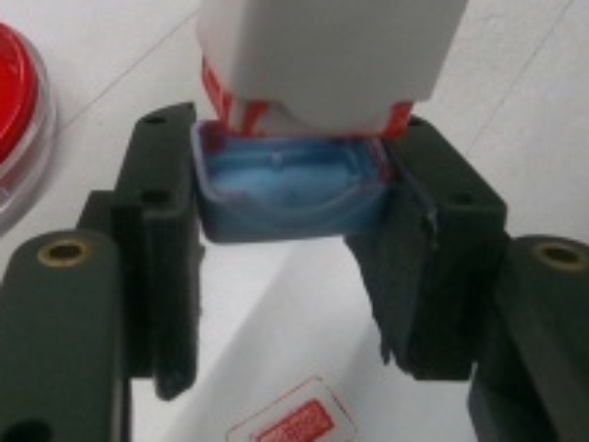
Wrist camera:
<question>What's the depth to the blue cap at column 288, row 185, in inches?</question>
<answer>Estimated at 3.0 inches.</answer>
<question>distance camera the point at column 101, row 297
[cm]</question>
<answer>Estimated at 6.5 centimetres.</answer>
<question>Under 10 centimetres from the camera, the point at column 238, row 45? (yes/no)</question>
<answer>yes</answer>
